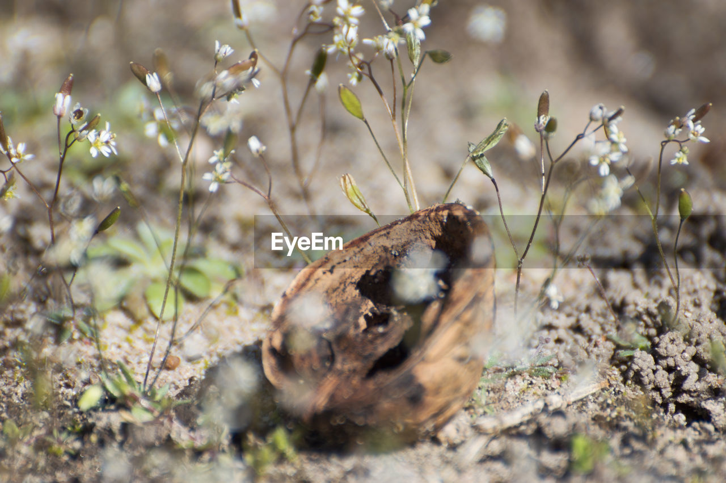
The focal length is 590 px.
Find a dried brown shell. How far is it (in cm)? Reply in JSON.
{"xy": [386, 332], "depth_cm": 7.4}
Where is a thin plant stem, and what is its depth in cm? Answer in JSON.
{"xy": [531, 238], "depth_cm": 7.3}
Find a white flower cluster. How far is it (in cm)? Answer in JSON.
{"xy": [611, 143], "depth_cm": 7.2}
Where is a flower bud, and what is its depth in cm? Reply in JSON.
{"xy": [355, 194], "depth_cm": 7.9}
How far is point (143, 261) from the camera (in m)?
0.09
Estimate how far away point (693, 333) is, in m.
0.08
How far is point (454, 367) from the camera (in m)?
0.06
